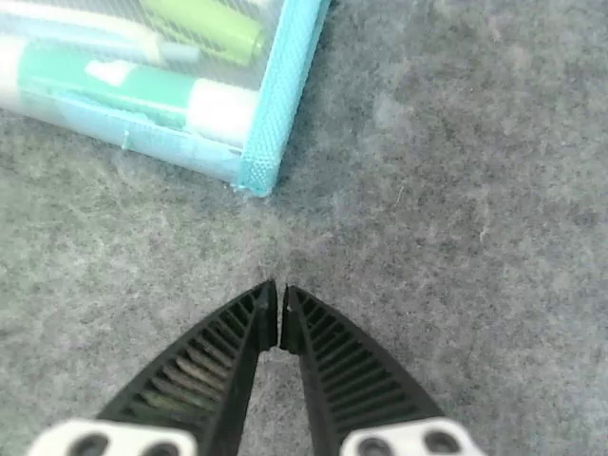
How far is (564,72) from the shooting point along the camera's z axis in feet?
0.505

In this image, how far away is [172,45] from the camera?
13.6 centimetres

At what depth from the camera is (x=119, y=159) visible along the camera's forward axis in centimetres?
13.9

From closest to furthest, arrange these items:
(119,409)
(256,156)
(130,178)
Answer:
(119,409) < (256,156) < (130,178)

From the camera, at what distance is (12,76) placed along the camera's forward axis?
12.3 centimetres

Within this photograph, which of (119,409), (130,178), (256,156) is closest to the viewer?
(119,409)

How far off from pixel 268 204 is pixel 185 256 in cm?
3.1

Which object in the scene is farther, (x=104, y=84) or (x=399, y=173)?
(x=399, y=173)

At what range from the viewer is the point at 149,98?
122mm

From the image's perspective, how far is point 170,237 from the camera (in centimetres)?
13.7

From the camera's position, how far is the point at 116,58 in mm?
127

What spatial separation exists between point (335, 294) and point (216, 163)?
0.056m

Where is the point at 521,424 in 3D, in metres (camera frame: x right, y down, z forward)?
(0.067, 0.063, 0.139)

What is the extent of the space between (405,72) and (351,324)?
91 millimetres

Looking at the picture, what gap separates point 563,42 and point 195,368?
0.164m

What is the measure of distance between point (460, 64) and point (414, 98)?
0.021 meters

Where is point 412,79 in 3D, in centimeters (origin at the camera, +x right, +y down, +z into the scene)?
(3.4, -5.2, 14.9)

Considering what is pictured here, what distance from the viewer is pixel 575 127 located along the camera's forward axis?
0.498ft

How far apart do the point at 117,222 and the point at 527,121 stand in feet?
0.467

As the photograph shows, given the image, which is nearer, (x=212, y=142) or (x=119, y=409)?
(x=119, y=409)

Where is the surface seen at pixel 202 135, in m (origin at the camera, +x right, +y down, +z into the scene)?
(-0.032, -0.027, 0.125)

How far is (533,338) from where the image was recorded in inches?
5.59

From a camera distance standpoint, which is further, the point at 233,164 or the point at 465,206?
the point at 465,206
